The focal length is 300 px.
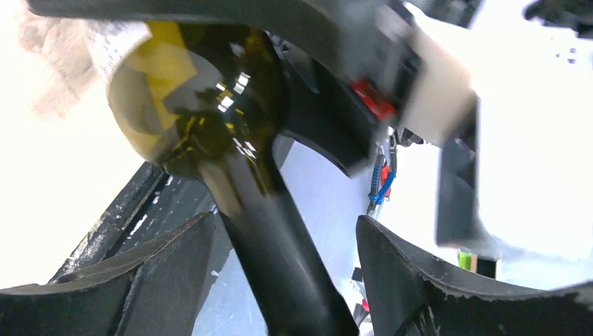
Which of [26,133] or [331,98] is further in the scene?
[26,133]

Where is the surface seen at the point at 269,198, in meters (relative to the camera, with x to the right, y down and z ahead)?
(-0.011, 0.011, 0.110)

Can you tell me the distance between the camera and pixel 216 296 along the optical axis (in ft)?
1.046

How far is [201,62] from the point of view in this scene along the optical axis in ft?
0.345

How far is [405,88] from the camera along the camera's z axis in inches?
4.18

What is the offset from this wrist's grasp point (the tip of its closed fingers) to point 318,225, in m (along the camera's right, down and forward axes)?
(0.038, 0.071, 0.366)

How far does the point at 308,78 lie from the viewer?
0.533 feet

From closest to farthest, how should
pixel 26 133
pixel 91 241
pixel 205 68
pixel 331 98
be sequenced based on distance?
1. pixel 205 68
2. pixel 331 98
3. pixel 26 133
4. pixel 91 241

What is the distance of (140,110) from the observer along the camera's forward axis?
0.367ft

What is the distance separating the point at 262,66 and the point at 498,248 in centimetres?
9.7

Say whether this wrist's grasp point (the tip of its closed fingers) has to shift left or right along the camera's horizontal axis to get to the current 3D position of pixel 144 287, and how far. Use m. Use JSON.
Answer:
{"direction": "left", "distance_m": 0.035}

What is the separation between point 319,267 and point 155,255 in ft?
0.185

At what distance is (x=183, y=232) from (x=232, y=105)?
5.0 cm

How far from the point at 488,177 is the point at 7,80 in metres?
0.244

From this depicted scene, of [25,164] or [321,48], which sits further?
[25,164]

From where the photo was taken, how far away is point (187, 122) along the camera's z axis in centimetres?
10.9

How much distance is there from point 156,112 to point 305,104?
0.076m

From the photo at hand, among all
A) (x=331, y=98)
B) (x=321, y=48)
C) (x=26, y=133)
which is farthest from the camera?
(x=26, y=133)

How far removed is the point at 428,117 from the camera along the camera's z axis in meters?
0.108

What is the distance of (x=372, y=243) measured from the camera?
0.382 feet

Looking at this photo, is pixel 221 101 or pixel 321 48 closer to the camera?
pixel 321 48

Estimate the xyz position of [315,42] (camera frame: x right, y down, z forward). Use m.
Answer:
(0.004, -0.032, 0.075)

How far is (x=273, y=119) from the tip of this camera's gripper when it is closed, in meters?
0.052

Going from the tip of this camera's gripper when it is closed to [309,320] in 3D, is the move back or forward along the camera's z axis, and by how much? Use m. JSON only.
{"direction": "back", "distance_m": 0.042}

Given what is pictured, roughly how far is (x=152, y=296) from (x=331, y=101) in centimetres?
12.0

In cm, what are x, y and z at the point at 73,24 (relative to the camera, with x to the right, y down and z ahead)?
(-15.1, -9.6, 19.8)

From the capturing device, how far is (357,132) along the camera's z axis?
0.496 feet
